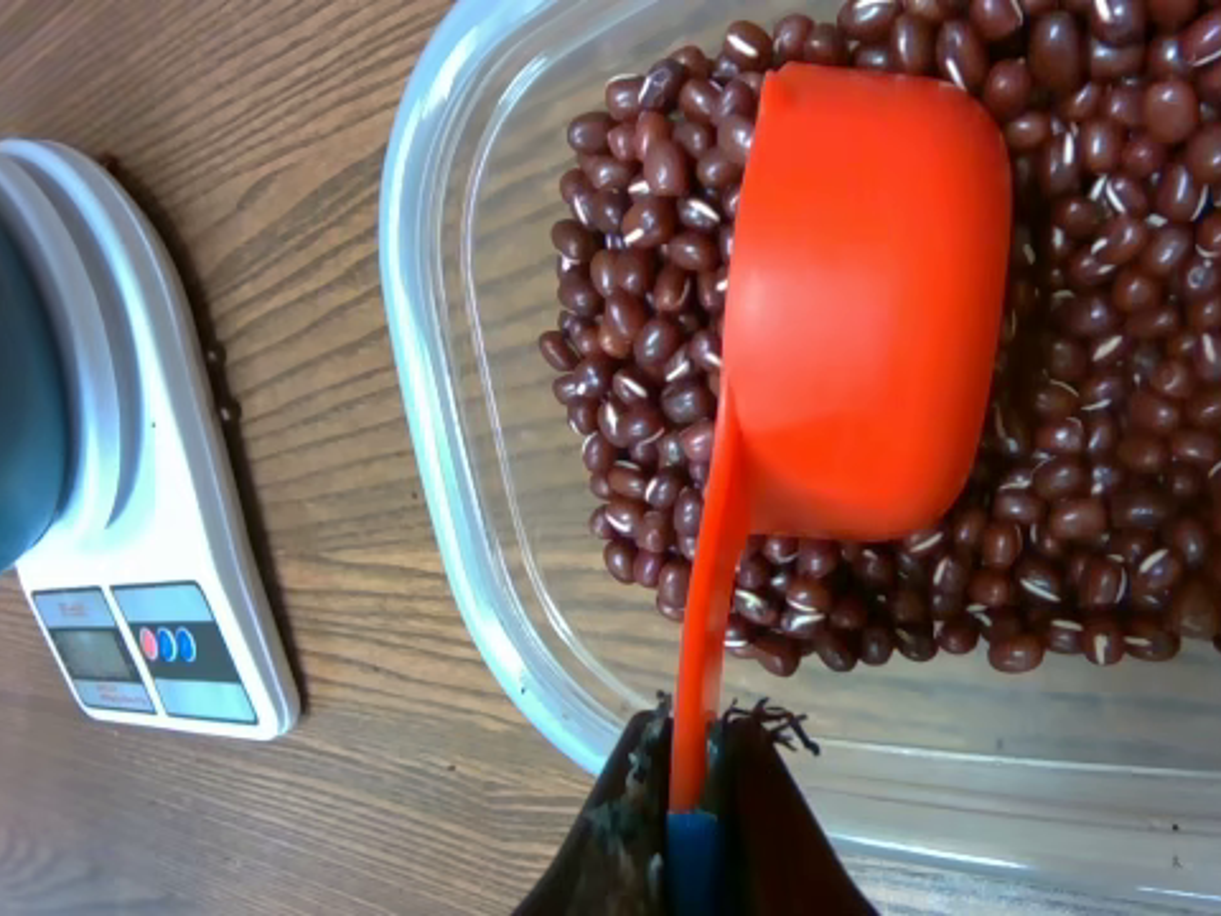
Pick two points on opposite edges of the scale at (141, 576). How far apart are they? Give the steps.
True size ≈ 21.3 cm
Edges: (18, 142), (184, 729)
Apparent size = √((184 − 18)² + (729 − 142)²) = 610 px
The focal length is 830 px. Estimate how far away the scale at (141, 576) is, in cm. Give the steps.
Distance from the camera = focal length × true size ÷ apparent size = 830 × 21.3 ÷ 610 = 29.0 cm
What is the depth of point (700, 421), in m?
0.12
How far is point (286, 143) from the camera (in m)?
0.24
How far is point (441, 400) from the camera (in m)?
0.12
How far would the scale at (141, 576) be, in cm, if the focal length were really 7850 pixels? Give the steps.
Distance from the camera = focal length × true size ÷ apparent size = 7850 × 21.3 ÷ 610 = 274.1 cm
